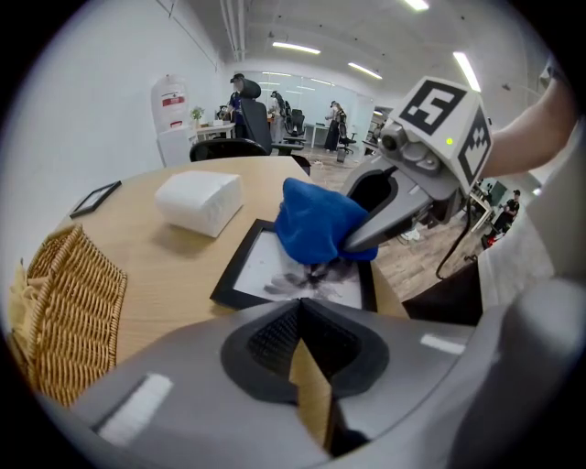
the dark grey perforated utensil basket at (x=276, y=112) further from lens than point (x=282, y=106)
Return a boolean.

I don't see any dark grey perforated utensil basket in this image.

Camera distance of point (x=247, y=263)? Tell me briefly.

Approximately 139 mm.

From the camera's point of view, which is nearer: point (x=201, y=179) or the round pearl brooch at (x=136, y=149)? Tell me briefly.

This photo doesn't show any round pearl brooch.

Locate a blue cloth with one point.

(x=316, y=220)

